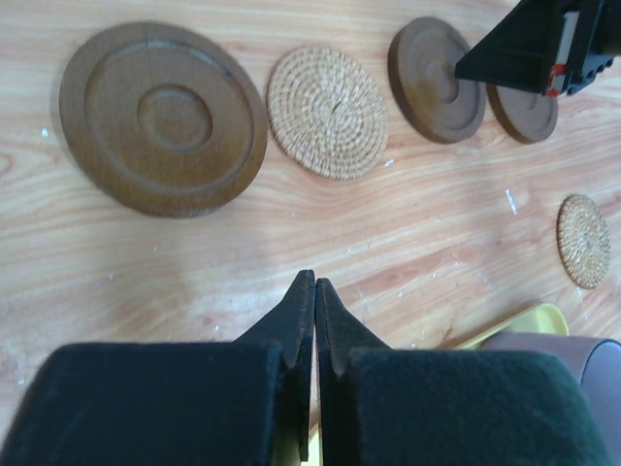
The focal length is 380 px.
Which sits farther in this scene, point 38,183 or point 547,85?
point 547,85

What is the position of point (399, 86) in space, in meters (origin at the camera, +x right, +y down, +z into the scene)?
(0.066, -0.119, 0.300)

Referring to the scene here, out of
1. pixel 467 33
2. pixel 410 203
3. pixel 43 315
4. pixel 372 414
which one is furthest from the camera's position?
pixel 467 33

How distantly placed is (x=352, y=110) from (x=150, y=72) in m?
0.137

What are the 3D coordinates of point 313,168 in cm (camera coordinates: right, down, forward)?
(-0.2, -4.6, 25.6)

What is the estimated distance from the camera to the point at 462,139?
32.8 centimetres

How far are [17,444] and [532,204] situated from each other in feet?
1.438

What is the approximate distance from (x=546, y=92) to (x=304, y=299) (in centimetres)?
24.3

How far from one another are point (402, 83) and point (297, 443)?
0.943 feet

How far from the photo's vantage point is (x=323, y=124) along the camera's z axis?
0.865ft

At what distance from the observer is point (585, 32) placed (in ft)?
0.739

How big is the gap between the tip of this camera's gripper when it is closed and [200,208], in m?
0.097

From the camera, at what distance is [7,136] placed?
0.179 meters

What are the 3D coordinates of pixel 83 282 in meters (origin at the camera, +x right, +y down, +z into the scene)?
(-0.116, 0.023, 0.188)

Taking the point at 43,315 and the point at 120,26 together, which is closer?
the point at 43,315

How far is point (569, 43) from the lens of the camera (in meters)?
0.235

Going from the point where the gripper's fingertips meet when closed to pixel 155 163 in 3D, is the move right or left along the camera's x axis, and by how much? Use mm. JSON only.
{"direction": "left", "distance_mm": 86}

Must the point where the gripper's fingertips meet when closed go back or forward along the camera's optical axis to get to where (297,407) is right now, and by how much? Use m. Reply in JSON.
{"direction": "back", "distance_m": 0.095}

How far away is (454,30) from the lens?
0.338 metres

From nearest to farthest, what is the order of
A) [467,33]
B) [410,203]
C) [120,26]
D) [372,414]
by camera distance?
[372,414], [120,26], [410,203], [467,33]

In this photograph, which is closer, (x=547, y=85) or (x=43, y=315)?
(x=43, y=315)

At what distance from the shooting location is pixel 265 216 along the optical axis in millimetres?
240

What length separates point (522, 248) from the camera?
37.2 cm

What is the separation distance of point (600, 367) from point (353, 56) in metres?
0.280

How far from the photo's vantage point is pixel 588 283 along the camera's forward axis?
42.2cm

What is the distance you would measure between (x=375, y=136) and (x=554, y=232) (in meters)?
0.253

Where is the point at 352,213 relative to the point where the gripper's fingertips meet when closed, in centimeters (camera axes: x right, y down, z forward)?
(2.7, -3.5, 12.5)
